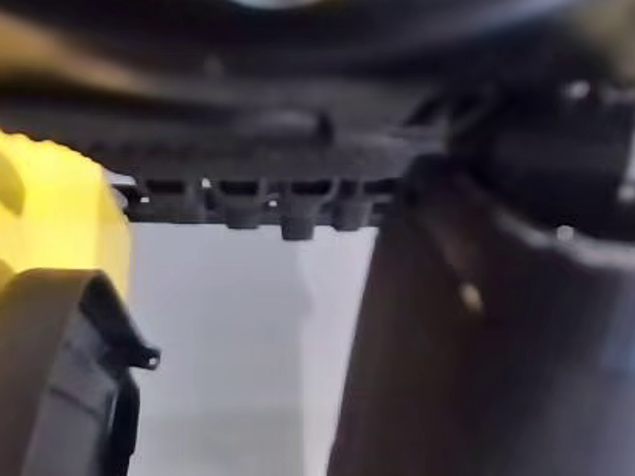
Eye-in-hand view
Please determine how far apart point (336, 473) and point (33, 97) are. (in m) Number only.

0.063

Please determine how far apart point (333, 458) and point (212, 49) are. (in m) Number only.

0.058

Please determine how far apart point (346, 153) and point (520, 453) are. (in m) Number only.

0.041

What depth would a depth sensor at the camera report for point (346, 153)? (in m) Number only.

0.065

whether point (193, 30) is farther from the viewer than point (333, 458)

No

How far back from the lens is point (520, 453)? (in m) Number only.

0.046

